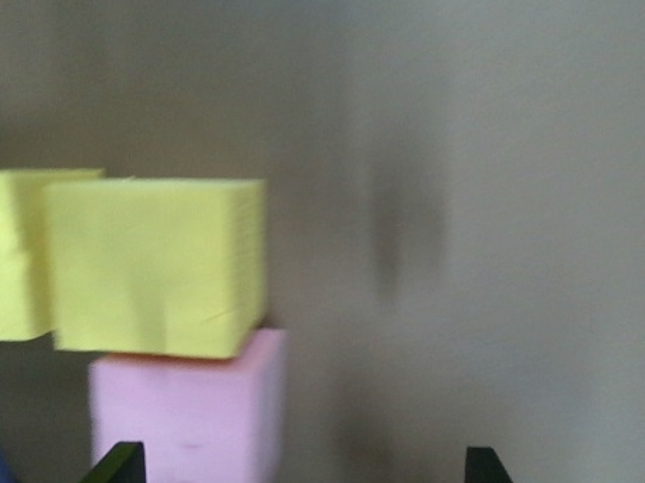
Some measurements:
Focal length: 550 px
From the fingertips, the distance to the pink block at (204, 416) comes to 5 cm.
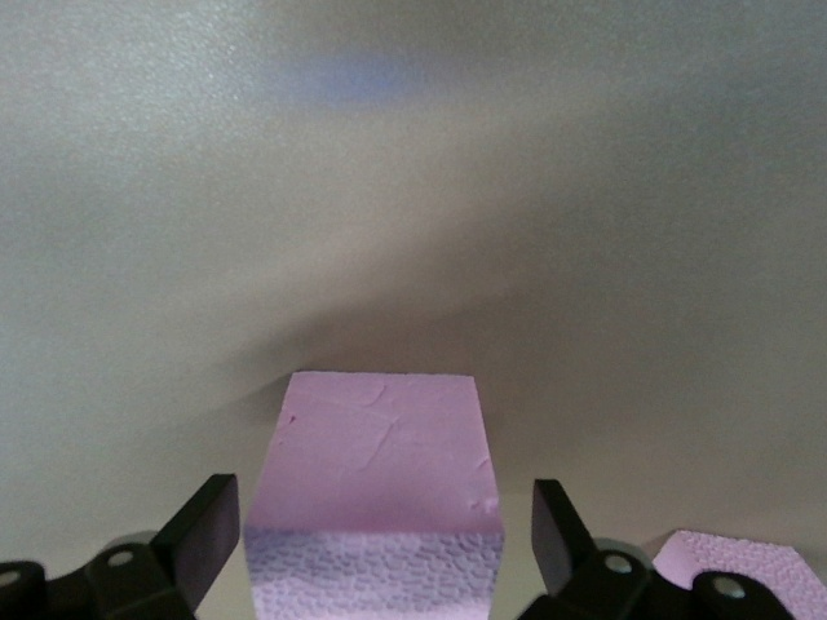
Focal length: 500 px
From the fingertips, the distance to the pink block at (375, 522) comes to 5 cm.
